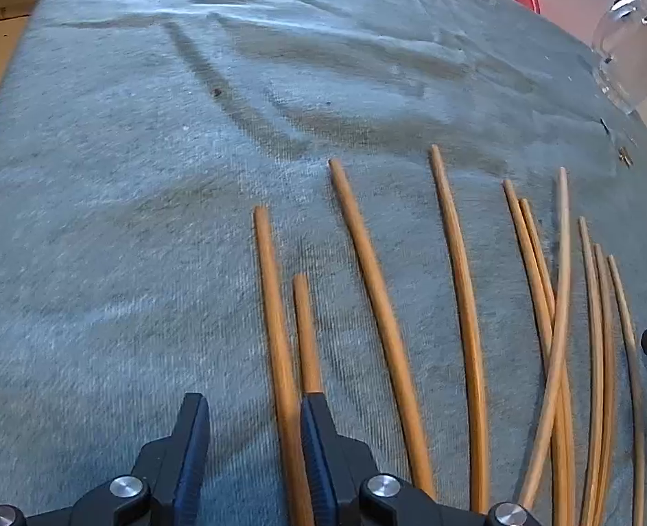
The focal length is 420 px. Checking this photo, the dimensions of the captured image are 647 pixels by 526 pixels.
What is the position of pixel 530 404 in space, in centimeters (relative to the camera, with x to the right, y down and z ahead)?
(10.6, 6.7, 18.5)

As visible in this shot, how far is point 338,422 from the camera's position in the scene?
5.79 inches

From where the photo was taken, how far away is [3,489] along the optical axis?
92mm

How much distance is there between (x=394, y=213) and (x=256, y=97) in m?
0.087

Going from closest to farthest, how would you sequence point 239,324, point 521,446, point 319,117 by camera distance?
point 239,324 < point 521,446 < point 319,117

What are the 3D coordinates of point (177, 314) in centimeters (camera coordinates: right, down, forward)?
(-5.1, 1.8, 14.1)

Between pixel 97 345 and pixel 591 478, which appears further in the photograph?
pixel 591 478

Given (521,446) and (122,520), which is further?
(521,446)

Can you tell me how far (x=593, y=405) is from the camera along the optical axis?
7.89 inches

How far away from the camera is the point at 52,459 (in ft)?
0.341

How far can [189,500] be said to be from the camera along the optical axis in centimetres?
7.1

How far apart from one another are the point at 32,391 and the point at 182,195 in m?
0.094

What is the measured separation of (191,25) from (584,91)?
0.419m

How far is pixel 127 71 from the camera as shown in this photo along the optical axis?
176 mm

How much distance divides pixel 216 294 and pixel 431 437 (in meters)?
0.103

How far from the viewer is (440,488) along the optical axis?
0.493ft

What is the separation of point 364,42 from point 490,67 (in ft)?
0.410

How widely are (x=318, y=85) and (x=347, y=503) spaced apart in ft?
0.662

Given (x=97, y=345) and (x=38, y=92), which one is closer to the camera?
(x=97, y=345)

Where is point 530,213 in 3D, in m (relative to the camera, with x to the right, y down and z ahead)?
(0.126, -0.031, 0.233)

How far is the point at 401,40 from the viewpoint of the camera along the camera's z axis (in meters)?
0.268

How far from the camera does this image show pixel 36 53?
163mm

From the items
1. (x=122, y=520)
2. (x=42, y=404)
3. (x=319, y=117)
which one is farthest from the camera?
(x=319, y=117)
